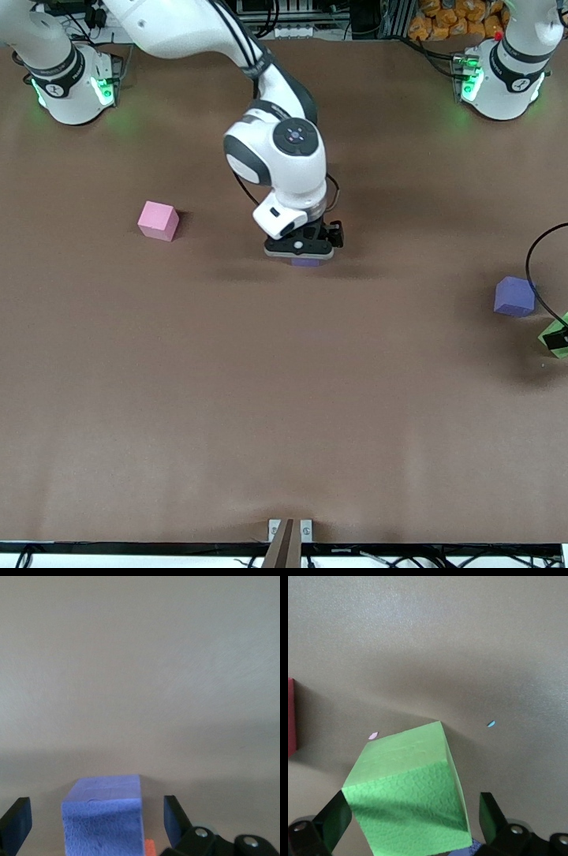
> What translation, sideways and vertical only, points the jaws at the purple block located at (103, 815)? Report lengths in metres. Format: JSON Use signs: + is left and down.
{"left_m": -0.004, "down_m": 0.004}
